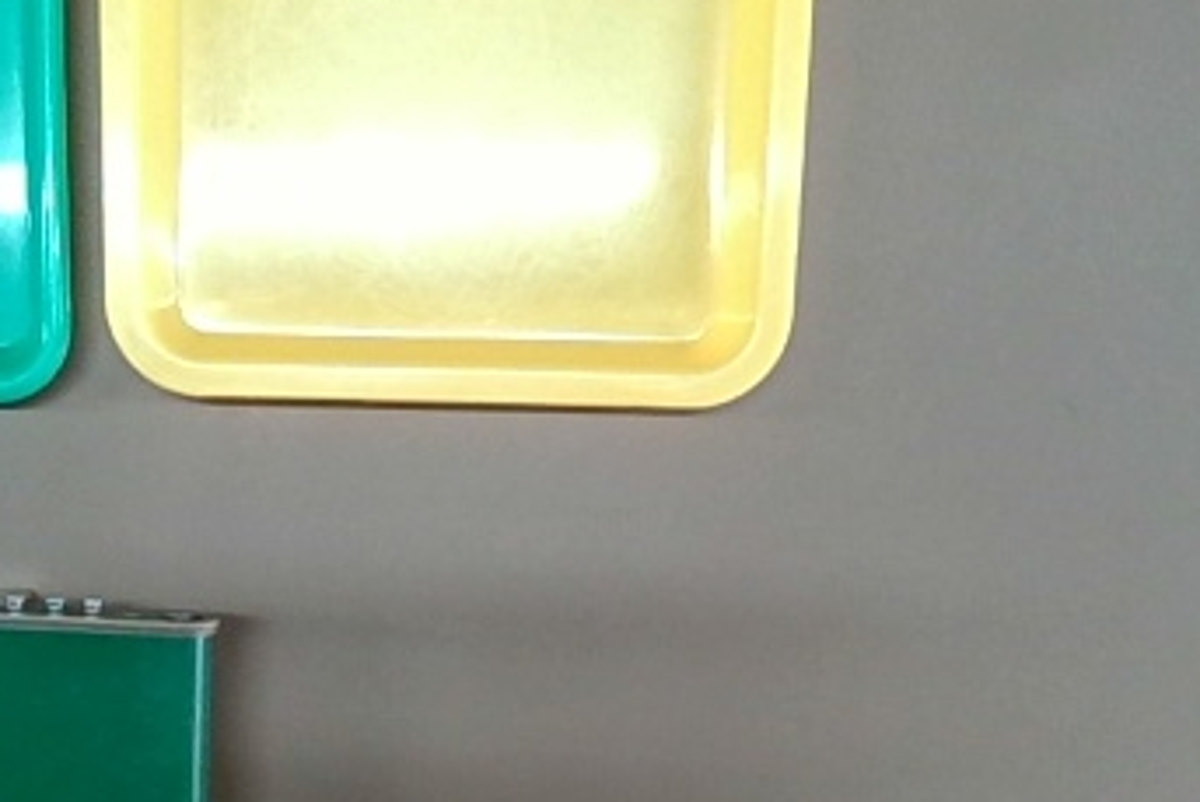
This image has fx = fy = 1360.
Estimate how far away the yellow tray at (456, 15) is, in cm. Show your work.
Actual size ≈ 26.3 cm
Edge pixels: (106, 80), (806, 80)
Size in pixels = 806 − 106 = 700 px
Distance from the camera = focal length × actual size ÷ size in pixels = 1360 × 26.3 ÷ 700 = 51.1 cm
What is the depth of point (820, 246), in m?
0.538
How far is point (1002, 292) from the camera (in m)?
0.541
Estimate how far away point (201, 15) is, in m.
0.524
